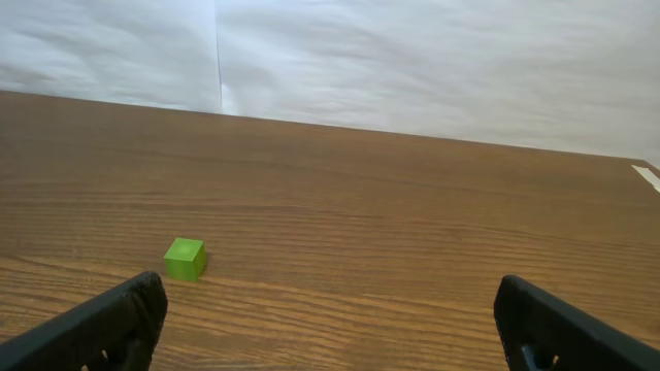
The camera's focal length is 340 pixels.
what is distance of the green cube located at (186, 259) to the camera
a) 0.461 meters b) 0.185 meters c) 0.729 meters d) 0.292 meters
d) 0.292 meters

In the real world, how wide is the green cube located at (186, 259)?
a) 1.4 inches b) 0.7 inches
a) 1.4 inches

